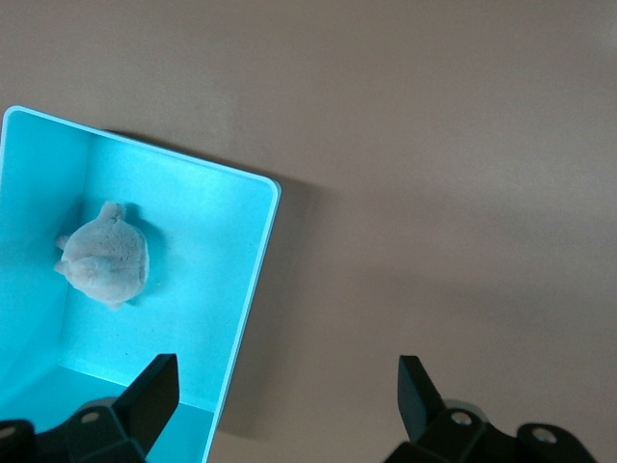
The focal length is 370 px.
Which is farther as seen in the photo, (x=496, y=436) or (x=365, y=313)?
(x=365, y=313)

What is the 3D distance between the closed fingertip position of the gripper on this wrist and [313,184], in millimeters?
271

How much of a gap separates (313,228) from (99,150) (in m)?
0.254

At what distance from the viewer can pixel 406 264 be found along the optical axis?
16.56 inches

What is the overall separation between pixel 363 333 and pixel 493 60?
1.061 feet

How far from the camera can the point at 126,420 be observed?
11.3 cm

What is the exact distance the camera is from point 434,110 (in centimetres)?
38.7

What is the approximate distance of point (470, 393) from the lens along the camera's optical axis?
44.8 centimetres

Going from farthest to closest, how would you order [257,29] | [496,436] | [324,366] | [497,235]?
[324,366] > [497,235] > [257,29] > [496,436]

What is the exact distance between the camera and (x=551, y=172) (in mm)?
393

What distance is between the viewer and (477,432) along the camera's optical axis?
0.098 m

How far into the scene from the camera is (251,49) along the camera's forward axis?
1.263 feet

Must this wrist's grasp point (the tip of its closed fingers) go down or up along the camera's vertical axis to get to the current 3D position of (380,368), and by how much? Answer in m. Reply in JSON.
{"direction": "down", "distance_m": 0.098}

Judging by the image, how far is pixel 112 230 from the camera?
1.234 feet

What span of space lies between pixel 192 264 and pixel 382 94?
283mm

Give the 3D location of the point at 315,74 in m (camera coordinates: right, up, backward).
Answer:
(0.004, 0.167, -0.386)

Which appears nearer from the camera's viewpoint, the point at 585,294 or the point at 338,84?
the point at 338,84

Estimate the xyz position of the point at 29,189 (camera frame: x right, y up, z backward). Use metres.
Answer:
(-0.270, 0.044, -0.355)

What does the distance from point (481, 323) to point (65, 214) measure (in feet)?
1.597

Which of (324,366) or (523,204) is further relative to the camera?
(324,366)

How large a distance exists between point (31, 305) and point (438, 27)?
518 mm

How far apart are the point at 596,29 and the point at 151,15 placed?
0.446 metres

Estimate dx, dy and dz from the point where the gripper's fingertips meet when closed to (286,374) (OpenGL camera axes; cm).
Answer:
(-2.0, -10.8, -29.2)

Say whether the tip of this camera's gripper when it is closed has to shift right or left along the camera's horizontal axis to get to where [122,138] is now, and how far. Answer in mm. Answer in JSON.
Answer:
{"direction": "left", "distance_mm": 148}

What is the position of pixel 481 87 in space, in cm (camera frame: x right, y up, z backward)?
(17.4, 15.2, -38.0)

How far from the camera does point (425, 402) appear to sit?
116mm

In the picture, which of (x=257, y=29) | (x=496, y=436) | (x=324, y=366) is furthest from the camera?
(x=324, y=366)
